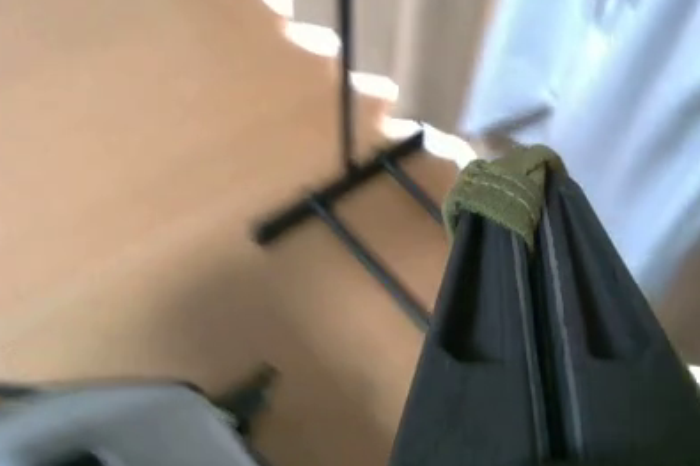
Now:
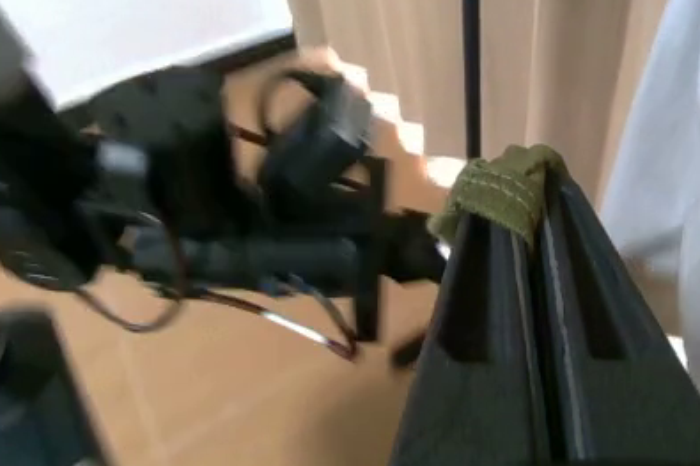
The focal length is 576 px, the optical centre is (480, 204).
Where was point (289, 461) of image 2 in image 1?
[140, 341]
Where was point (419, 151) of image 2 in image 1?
[285, 13]
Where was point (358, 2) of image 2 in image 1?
out of view
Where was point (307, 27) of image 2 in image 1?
out of view
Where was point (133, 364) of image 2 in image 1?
out of view
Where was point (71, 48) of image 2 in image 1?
out of view
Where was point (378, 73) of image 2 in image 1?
out of view
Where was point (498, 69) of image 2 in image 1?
out of view
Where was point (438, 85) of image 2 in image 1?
out of view
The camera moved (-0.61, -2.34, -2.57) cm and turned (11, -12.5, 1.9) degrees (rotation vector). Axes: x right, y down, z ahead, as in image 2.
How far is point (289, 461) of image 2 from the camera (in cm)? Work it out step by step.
In image 1: (140, 341)
Lens distortion: small
With the camera's turn undone = (140, 341) rotated by (-11, 12.5, -1.9) degrees = (283, 454)
Shift in y = 454 − 461 = -7 px, too small to triangulate
Depth by eye ≈ 93.4 cm
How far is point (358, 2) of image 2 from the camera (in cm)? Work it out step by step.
In image 1: out of view, so can't triangulate
Depth by eye ≈ 122.2 cm
